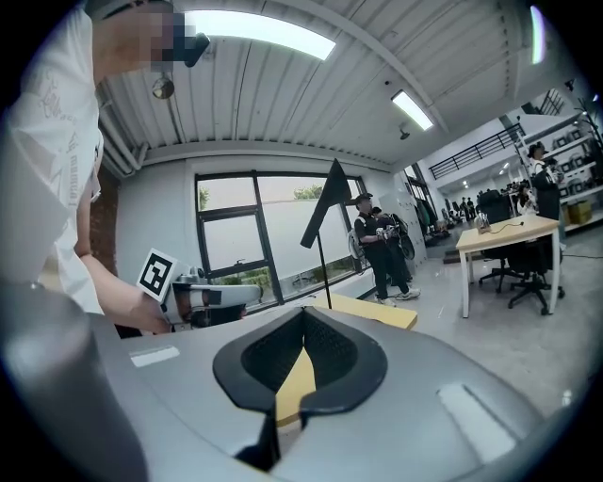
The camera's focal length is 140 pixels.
**Where along the depth axis is pixel 268,162, counting from the camera?**
2.13 metres

**Camera distance of pixel 311,250?**
2.45 metres

**Determine whether pixel 388,143 is positioned at a distance of less than 1 metre from the camera.**
no

